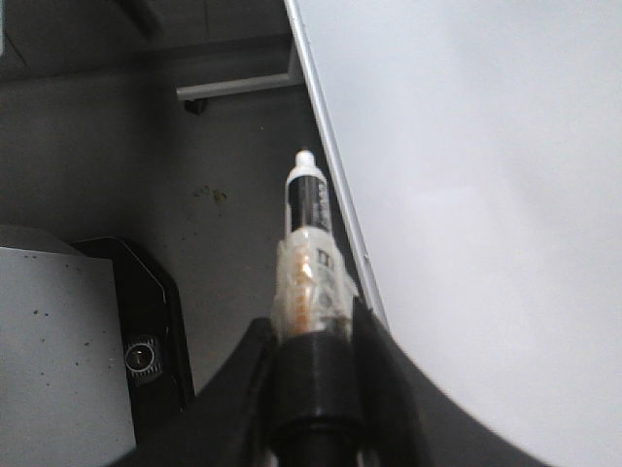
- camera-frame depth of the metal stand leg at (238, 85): 109.8 cm
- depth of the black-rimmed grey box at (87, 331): 69.3 cm
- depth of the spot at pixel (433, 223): 37.8 cm
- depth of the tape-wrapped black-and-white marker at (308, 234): 12.0 cm
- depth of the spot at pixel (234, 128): 108.4 cm
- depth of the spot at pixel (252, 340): 9.9 cm
